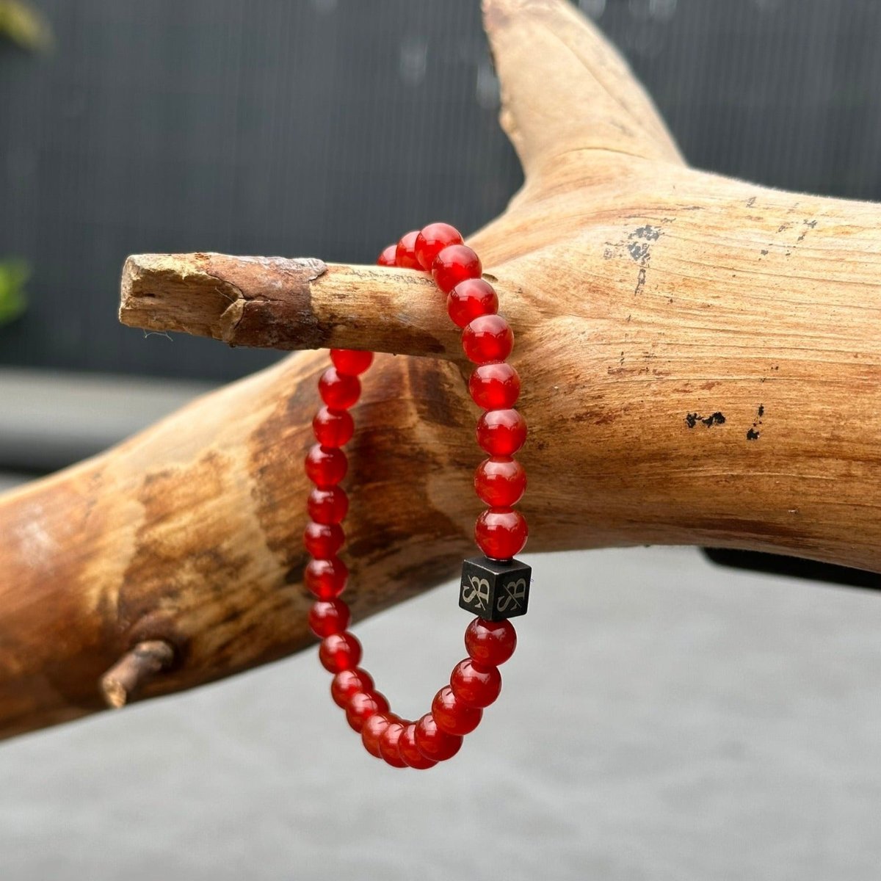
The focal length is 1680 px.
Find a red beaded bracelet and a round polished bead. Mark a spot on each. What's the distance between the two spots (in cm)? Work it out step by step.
Red beaded bracelet: pixel (492, 527), depth ≈ 20.0 cm
Round polished bead: pixel (454, 713), depth ≈ 20.8 cm
Offset in the image plane ≈ 2.4 cm
Depth offset = 20.8 − 20.0 = 0.8 cm
Straight-line distance = √(offset in the image plane² + depth offset²) = √(2.4² + 0.8²) = 2.5 cm
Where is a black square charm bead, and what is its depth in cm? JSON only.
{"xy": [494, 587], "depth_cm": 19.8}
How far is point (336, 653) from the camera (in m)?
0.231
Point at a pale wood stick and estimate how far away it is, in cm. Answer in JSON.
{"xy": [136, 671], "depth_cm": 23.6}
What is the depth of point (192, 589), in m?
0.244
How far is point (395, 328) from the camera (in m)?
0.197
